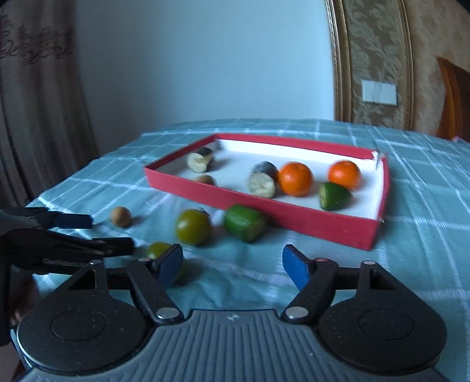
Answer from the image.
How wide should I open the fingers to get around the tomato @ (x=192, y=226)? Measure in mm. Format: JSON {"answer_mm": 35}
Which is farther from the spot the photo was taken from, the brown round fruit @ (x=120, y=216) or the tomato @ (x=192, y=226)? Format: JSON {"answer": "brown round fruit"}
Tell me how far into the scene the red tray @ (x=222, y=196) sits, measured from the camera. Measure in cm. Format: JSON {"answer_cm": 23.8}
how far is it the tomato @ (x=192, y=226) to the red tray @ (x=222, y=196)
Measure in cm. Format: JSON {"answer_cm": 5.4}
